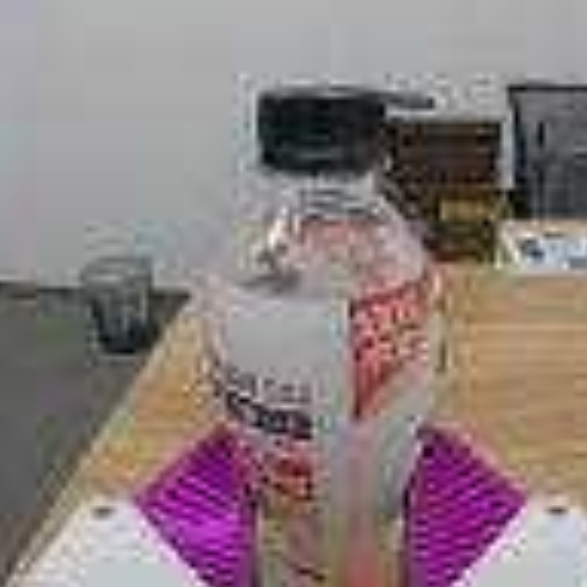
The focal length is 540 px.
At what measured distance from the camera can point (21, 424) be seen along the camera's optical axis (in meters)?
1.419

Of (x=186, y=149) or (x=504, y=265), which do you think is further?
(x=186, y=149)

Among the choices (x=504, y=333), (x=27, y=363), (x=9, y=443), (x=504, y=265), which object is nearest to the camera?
(x=504, y=333)

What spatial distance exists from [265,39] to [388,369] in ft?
5.811

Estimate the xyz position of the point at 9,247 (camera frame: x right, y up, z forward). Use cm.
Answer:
(-125.5, 16.2, 211.5)

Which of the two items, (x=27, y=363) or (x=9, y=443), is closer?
(x=9, y=443)

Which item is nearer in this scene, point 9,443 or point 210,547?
point 210,547

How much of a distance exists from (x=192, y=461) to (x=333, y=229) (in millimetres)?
68

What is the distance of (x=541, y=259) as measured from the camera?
1.923 ft

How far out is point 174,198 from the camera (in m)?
1.925

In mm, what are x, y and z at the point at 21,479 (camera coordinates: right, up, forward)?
(-715, -512, 1212)

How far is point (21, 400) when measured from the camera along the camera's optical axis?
60.30 inches

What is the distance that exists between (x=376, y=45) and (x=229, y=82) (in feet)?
1.692

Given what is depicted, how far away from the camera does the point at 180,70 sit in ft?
5.646

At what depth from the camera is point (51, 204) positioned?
6.566ft

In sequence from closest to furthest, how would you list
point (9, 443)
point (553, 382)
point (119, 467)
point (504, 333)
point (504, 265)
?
point (119, 467), point (553, 382), point (504, 333), point (504, 265), point (9, 443)

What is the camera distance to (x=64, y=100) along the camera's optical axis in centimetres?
181.4

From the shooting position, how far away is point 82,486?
0.316 m

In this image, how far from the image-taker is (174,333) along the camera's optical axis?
0.493 metres

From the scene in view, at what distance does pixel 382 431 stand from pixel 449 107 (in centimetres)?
176.4

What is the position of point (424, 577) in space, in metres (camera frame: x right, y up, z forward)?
(0.022, -0.051, 0.083)

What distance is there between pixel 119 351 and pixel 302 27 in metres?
1.271

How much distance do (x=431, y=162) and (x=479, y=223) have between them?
0.090 meters
